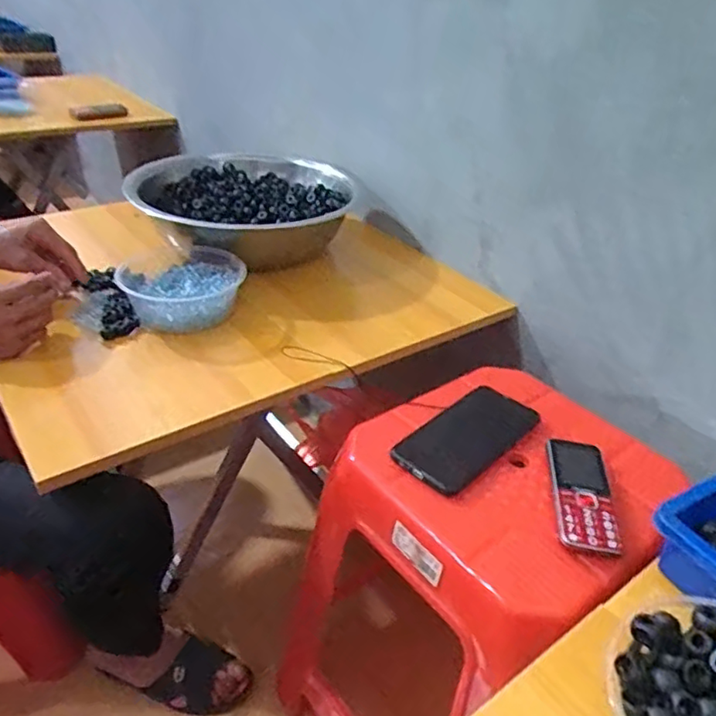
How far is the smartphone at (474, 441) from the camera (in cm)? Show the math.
Edges: (416, 478), (512, 398)
True size across the view ≈ 12.4 cm
Size in the image = sqrt((512 - 416)^2 + (478 - 398)^2) = 125 px
Focal length ≈ 620 px
Distance from the camera = focal length * true size / size in the image = 620 * 12.4 / 125 = 61.5 cm
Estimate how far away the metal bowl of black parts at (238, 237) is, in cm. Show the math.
Edges: (122, 185), (352, 203)
True size across the view ≈ 33.1 cm
Size in the image = sqrt((352 - 122)^2 + (203 - 185)^2) = 231 px
Distance from the camera = focal length * true size / size in the image = 620 * 33.1 / 231 = 88.8 cm
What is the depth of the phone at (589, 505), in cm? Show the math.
Edges: (576, 442), (592, 553)
True size across the view ≈ 10.0 cm
Size in the image = sqrt((592 - 576)^2 + (553 - 442)^2) = 112 px
Distance from the camera = focal length * true size / size in the image = 620 * 10.0 / 112 = 55.4 cm
